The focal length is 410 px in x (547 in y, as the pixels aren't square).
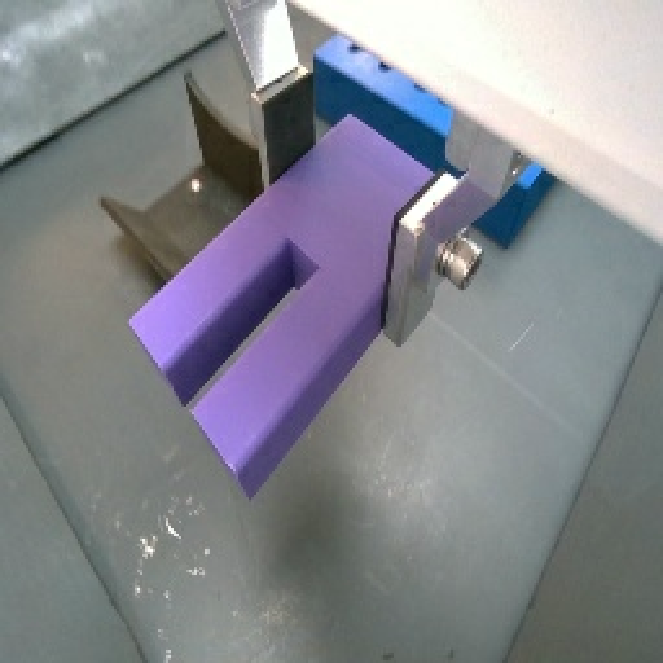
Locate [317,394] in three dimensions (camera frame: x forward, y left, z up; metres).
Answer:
(0.121, 0.002, -0.014)

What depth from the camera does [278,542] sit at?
240 mm

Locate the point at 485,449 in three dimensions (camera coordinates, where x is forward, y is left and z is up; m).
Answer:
(0.262, -0.105, -0.058)

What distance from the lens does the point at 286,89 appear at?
13.3 cm

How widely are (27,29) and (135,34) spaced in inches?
4.08

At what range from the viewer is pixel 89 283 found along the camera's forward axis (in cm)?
33.5

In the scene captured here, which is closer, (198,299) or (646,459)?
(198,299)

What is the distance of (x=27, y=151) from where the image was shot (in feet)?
1.354

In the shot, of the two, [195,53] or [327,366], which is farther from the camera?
[195,53]

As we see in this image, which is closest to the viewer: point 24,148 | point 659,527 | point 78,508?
point 659,527

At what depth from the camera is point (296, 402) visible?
0.369ft

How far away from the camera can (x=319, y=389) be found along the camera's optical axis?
0.394ft

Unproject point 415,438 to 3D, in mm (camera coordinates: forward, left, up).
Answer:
(267, -61, -53)

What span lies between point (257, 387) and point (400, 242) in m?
0.049

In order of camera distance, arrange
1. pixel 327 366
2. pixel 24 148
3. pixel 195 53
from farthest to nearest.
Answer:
pixel 195 53 > pixel 24 148 > pixel 327 366

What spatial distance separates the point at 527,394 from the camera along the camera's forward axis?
0.916ft

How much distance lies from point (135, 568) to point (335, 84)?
348 millimetres

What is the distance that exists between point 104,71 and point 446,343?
427mm

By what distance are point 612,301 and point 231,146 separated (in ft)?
1.050

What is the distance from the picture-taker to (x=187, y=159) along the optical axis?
40.6 centimetres

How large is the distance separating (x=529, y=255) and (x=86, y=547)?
36.1 cm

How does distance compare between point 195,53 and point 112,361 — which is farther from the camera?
point 195,53

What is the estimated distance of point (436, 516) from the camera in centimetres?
24.5
